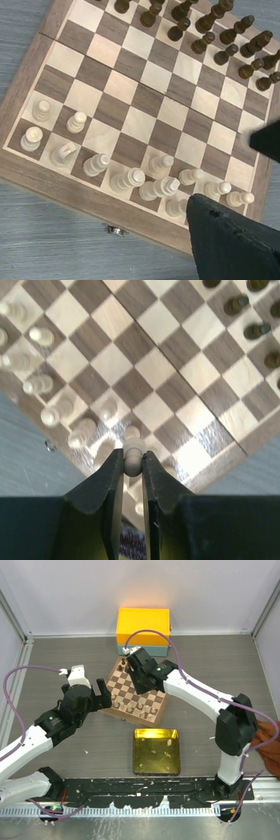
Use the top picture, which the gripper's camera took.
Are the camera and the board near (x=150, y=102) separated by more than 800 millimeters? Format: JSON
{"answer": false}
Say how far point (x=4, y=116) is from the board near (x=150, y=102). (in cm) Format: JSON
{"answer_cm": 14.7}
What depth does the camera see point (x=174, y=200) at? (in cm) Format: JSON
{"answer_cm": 34.1}
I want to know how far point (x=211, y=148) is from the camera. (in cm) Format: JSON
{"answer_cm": 37.5}
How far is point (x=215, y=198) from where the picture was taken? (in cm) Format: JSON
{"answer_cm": 35.8}
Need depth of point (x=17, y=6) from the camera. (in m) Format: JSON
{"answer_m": 0.354}
